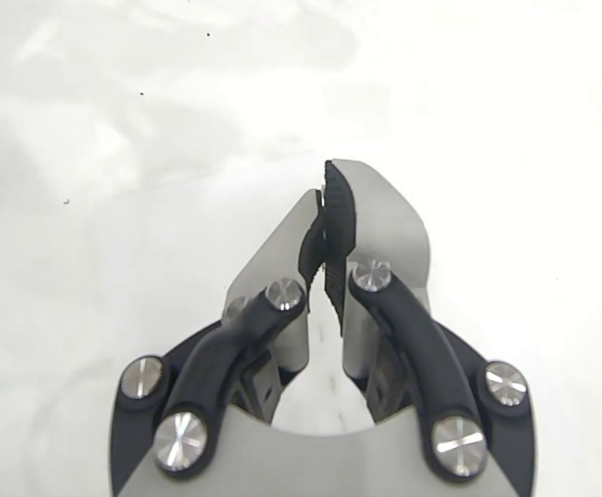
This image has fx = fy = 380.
The distance between the lens and the white table near (509, 65) is 9.4 in.
By my estimate, the surface at (6, 1) is 9.1 in from the camera.
Compared with the surface at (87, 192), the surface at (469, 82) is farther from the lens by 1.3 in.
The surface at (95, 32) appears at a camera distance of 9.0 in.
